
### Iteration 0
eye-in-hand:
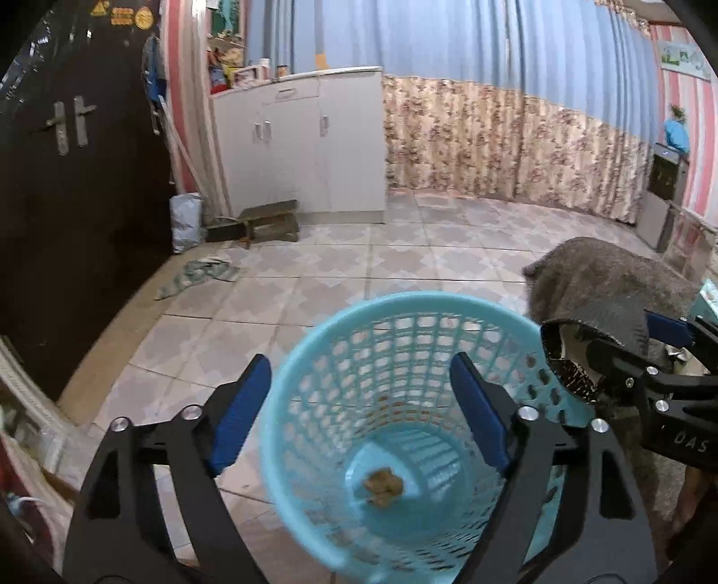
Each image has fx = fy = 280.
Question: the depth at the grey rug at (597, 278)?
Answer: approx. 0.274m


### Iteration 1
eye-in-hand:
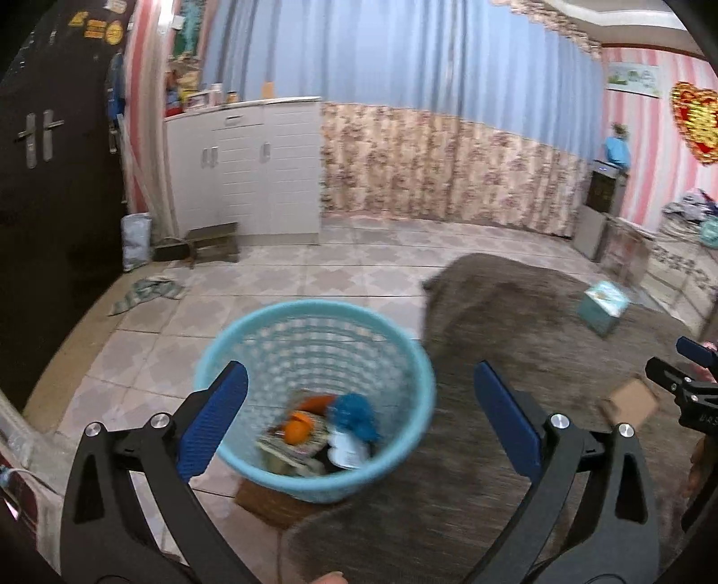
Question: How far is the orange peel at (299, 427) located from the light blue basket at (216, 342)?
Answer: approx. 0.186m

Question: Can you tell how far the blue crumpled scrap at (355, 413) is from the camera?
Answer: approx. 0.381m

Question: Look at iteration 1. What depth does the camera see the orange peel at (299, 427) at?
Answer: approx. 0.375m

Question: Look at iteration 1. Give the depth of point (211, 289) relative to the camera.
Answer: approx. 1.267m

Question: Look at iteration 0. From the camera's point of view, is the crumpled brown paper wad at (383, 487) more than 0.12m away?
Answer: yes

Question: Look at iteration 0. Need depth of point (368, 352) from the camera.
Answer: approx. 0.284m

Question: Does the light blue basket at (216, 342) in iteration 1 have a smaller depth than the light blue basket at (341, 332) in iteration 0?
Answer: no

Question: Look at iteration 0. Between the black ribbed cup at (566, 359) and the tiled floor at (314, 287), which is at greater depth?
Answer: the tiled floor

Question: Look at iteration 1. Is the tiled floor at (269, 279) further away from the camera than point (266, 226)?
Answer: no

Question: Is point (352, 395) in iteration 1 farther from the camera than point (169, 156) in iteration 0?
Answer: no

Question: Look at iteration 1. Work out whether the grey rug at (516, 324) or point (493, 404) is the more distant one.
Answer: the grey rug at (516, 324)

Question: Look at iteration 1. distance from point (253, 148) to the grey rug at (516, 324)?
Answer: approx. 1.569m

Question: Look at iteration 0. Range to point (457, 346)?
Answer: approx. 0.280m

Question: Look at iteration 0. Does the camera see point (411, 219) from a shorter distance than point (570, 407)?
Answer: no

